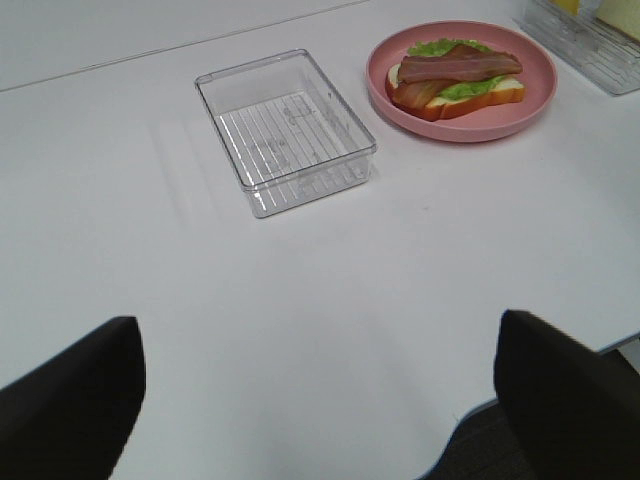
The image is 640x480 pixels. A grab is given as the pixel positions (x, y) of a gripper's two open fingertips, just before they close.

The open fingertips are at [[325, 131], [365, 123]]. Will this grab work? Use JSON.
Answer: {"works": true}

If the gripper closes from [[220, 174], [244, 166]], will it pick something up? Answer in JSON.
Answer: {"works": true}

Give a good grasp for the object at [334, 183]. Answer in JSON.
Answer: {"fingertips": [[305, 107], [347, 97]]}

